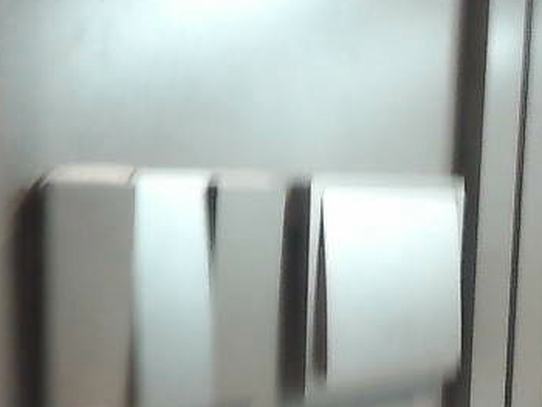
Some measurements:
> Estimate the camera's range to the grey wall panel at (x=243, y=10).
263 mm or so.
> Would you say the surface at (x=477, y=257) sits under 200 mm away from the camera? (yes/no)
No
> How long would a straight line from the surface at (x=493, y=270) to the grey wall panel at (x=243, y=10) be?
My estimate is 178 mm.
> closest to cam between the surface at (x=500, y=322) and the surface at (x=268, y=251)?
The surface at (x=268, y=251), it seems.
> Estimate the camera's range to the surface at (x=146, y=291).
234 mm.
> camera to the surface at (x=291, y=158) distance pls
Close to 279 mm.
